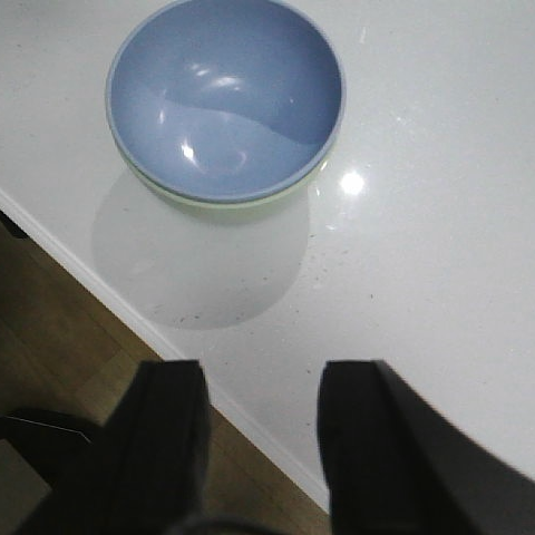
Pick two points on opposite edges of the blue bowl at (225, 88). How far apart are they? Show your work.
Actual size ≈ 13.2 cm
Edge pixels: (106, 102), (342, 102)
Apparent size = 342 − 106 = 236 px
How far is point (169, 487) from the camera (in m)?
0.076
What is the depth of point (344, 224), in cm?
35.7
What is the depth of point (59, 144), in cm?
38.2
